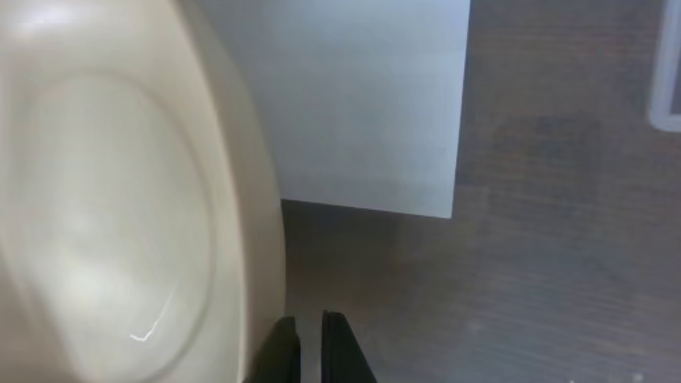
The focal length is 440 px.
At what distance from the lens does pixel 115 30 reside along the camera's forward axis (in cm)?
14.1

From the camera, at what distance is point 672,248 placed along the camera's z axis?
10.5cm

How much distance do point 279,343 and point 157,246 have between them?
8.7 cm

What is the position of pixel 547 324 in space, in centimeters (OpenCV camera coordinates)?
(5.1, 3.3, 11.5)

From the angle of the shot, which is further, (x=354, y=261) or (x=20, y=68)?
(x=20, y=68)

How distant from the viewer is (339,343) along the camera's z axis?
0.261ft

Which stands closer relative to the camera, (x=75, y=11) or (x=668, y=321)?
(x=668, y=321)

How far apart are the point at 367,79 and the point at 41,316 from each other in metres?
0.159

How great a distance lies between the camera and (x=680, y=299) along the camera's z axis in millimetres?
106

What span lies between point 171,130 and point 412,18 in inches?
3.25

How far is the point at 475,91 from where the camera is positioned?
0.116m

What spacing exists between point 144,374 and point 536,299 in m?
0.133

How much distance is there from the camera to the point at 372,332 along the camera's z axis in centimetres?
13.0

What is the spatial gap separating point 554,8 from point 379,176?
59 mm

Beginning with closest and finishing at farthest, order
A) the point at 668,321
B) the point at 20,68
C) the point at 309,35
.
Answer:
1. the point at 668,321
2. the point at 309,35
3. the point at 20,68

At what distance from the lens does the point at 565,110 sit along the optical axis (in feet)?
0.361

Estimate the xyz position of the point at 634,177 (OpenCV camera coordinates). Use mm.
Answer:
(67, -3, 107)

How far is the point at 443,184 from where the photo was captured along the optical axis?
0.394ft

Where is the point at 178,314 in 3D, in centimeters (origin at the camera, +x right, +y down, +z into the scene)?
(-5.6, 4.3, 14.9)

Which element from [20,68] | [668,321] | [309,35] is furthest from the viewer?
[20,68]

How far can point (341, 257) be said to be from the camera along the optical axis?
13.1 centimetres

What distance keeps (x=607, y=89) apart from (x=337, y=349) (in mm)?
86
